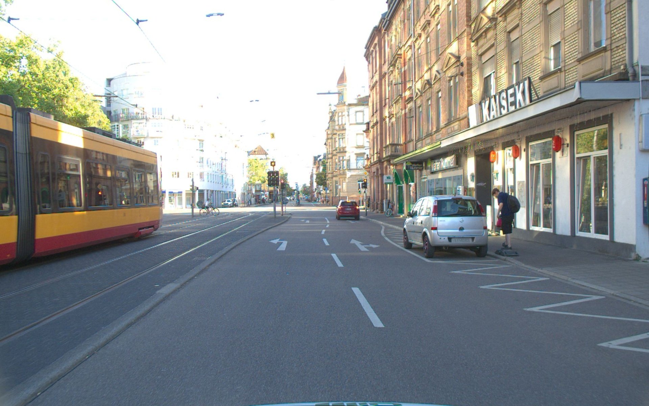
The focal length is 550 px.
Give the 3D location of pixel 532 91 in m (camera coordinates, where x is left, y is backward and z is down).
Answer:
(-5.94, -15.98, -3.01)

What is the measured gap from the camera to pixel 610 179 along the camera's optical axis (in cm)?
1377

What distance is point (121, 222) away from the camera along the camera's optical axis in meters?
17.3

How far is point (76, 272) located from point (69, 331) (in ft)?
18.0

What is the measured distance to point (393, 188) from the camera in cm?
4682

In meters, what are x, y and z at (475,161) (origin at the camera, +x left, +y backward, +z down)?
(-6.46, -24.21, -1.63)

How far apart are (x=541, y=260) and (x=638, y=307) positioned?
5.36 metres

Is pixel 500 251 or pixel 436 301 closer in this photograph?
pixel 436 301

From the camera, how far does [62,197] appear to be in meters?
13.0

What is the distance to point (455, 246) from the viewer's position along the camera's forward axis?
1478cm

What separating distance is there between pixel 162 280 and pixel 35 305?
232 cm

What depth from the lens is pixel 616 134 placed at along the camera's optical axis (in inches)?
532

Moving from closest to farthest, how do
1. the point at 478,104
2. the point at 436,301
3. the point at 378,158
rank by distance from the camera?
the point at 436,301, the point at 478,104, the point at 378,158

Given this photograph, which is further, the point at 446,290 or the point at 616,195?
the point at 616,195

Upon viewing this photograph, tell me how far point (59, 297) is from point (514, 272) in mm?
8682

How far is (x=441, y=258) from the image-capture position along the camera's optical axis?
14282mm

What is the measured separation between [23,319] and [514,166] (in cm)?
1688

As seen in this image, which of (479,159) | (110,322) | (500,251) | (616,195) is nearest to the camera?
(110,322)

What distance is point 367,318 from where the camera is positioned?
6.93m

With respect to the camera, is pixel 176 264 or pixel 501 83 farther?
pixel 501 83

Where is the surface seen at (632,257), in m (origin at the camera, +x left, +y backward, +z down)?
(-7.10, -12.80, 1.29)

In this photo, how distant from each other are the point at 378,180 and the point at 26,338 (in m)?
49.1

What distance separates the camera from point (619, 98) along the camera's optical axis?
12.9 meters
